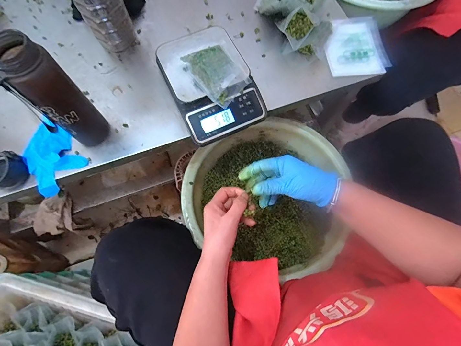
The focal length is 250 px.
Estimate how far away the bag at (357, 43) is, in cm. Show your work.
Opposite edges: (324, 49), (384, 49)
Actual size ≈ 12.8 cm
Size in pixels = 384 − 324 = 60 px
Depth = focal length × actual size ÷ size in pixels = 250 × 12.8 ÷ 60 = 53.3 cm
